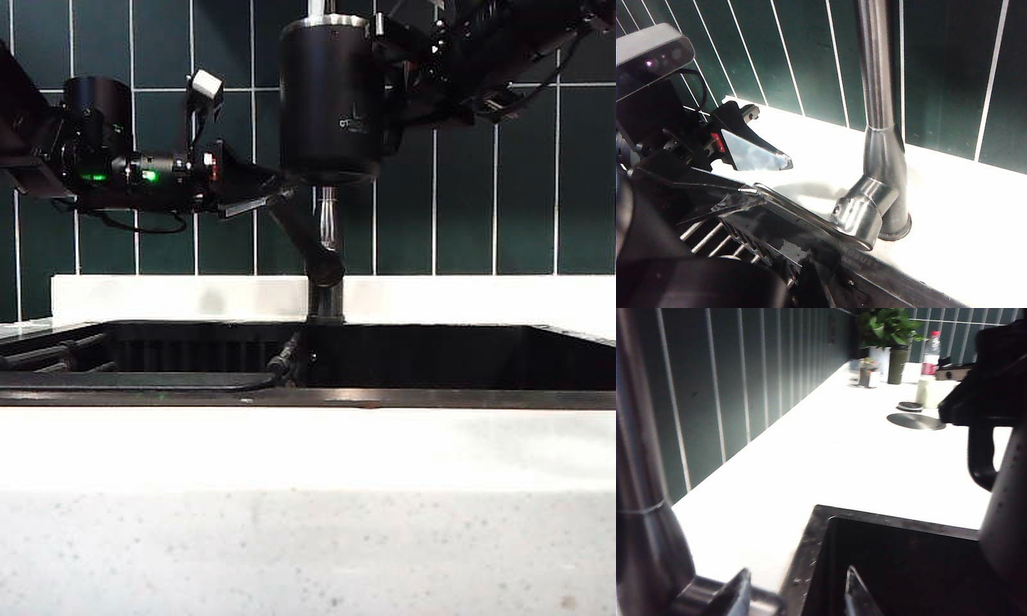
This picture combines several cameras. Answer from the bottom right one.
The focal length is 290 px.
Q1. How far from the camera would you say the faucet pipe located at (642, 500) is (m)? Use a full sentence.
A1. From where the picture was taken, the faucet pipe located at (642, 500) is about 0.138 m away.

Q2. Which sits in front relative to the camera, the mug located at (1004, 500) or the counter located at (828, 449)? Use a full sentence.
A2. Of the mug located at (1004, 500) and the counter located at (828, 449), nearest the camera position is the mug.

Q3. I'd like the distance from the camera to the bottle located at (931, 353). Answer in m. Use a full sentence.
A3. The bottle located at (931, 353) appears at a camera distance of 1.321 m.

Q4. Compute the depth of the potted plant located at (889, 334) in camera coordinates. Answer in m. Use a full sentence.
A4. In this image, the depth of the potted plant located at (889, 334) is roughly 1.486 m.

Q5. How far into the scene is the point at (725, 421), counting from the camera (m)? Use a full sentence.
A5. The estimated depth of the point at (725, 421) from the camera is 0.375 m.

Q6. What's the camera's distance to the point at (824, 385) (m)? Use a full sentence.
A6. The point at (824, 385) appears at a camera distance of 1.039 m.

